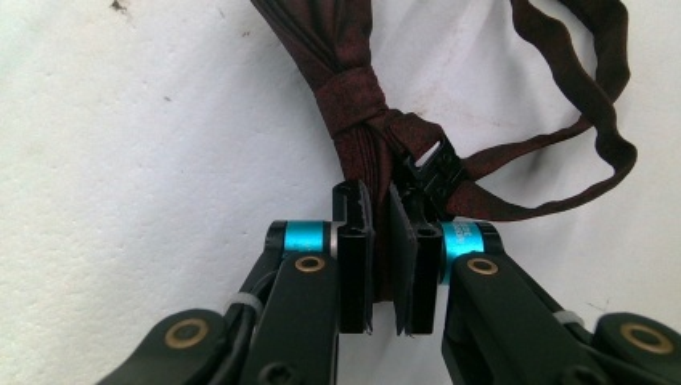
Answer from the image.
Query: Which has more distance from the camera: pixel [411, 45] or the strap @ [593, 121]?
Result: pixel [411, 45]
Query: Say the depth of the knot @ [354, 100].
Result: ~91 millimetres
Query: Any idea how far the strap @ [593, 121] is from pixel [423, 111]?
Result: ~53 millimetres
